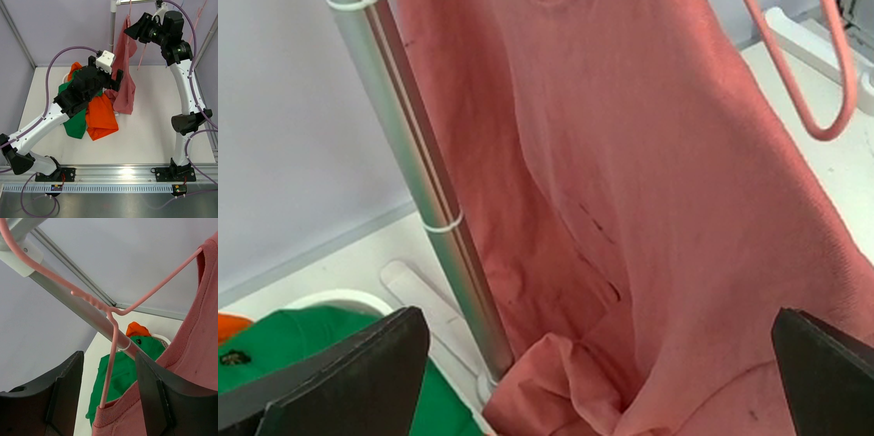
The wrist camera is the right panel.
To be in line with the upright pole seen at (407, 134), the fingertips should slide 9 cm left.
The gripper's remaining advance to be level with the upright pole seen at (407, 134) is 14 cm.
